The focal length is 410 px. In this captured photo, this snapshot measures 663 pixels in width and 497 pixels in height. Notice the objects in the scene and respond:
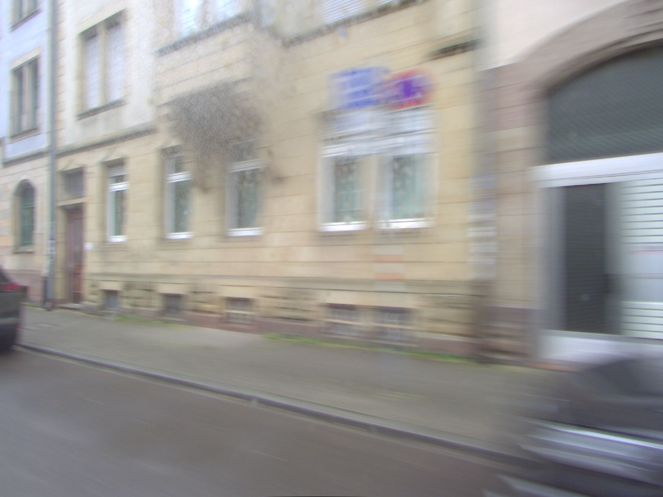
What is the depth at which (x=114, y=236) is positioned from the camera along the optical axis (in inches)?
421

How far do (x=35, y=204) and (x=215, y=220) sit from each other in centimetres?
857

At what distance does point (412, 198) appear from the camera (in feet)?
23.0

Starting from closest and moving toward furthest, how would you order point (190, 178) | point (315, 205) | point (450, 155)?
point (450, 155), point (315, 205), point (190, 178)

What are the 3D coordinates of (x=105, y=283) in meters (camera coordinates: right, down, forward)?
(-5.90, 0.87, 10.36)

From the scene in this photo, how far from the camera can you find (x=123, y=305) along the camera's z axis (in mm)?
9893

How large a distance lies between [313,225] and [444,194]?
2.35 meters

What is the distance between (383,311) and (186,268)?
470 cm

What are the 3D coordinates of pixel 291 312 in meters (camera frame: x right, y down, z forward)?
(-0.74, 1.12, 7.40)

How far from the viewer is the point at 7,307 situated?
6.54 m

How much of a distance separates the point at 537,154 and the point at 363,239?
9.01 ft

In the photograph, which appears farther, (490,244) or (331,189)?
(331,189)

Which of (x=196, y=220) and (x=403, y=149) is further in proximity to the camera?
(x=196, y=220)

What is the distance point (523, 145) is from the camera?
566cm

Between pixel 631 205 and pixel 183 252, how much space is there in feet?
26.3

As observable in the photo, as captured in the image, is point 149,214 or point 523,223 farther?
point 149,214

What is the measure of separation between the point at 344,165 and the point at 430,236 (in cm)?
235

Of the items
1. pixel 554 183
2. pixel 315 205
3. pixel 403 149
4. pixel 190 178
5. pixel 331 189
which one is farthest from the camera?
pixel 190 178

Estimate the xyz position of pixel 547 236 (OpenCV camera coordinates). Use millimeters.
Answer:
(2930, -159, 5666)

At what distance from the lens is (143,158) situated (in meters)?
9.78

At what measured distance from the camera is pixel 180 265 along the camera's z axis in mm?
9017

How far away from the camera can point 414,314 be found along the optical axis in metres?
6.36

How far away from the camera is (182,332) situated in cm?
807
